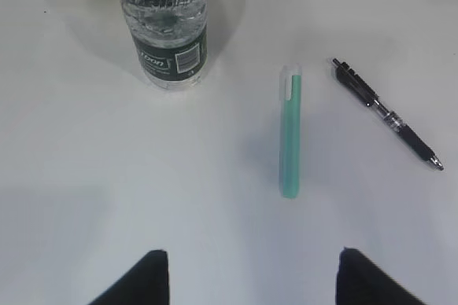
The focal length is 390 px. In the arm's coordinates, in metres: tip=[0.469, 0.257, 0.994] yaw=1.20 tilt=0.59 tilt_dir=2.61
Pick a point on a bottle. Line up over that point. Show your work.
Bottle: pixel (168, 27)
Where the gripper would land: (221, 265)
Offset right in the image: about -0.045 m
Offset up in the image: about 0.159 m
Image right, in the arm's axes = (cos(yaw), sin(yaw)) = (cos(1.20), sin(1.20)) = (0.362, 0.932)
Image up, in the arm's axes = (-sin(yaw), cos(yaw)) = (-0.932, 0.362)
Move = offset right * image right + offset up * image up = -0.045 * (0.362, 0.932) + 0.159 * (-0.932, 0.362) = (-0.164, 0.016) m
Target = tip + move = (0.469, 0.257) + (-0.164, 0.016) = (0.305, 0.273) m
Length of the move = sqrt((-0.164)^2 + 0.016^2) = 0.165 m
Lined up before moving (within 0.02 m)? 0.165 >= 0.02, so no
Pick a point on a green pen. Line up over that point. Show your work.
Green pen: pixel (291, 74)
Where the gripper would land: (221, 265)
Offset right in the image: about 0.063 m
Offset up in the image: about 0.182 m
Image right, in the arm's axes = (cos(yaw), sin(yaw)) = (cos(1.20), sin(1.20)) = (0.362, 0.932)
Image up, in the arm's axes = (-sin(yaw), cos(yaw)) = (-0.932, 0.362)
Move = offset right * image right + offset up * image up = 0.063 * (0.362, 0.932) + 0.182 * (-0.932, 0.362) = (-0.147, 0.125) m
Target = tip + move = (0.469, 0.257) + (-0.147, 0.125) = (0.322, 0.382) m
Length of the move = sqrt((-0.147)^2 + 0.125^2) = 0.193 m
Lined up before moving (within 0.02 m)? 0.193 >= 0.02, so no
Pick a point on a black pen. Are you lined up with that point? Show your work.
Black pen: pixel (345, 75)
Where the gripper would land: (221, 265)
Offset right in the image: about 0.114 m
Offset up in the image: about 0.181 m
Image right, in the arm's axes = (cos(yaw), sin(yaw)) = (cos(1.20), sin(1.20)) = (0.362, 0.932)
Image up, in the arm's axes = (-sin(yaw), cos(yaw)) = (-0.932, 0.362)
Move = offset right * image right + offset up * image up = 0.114 * (0.362, 0.932) + 0.181 * (-0.932, 0.362) = (-0.127, 0.172) m
Target = tip + move = (0.469, 0.257) + (-0.127, 0.172) = (0.342, 0.429) m
Length of the move = sqrt((-0.127)^2 + 0.172^2) = 0.214 m
Lined up (within 0.02 m)? 0.214 >= 0.02, so no
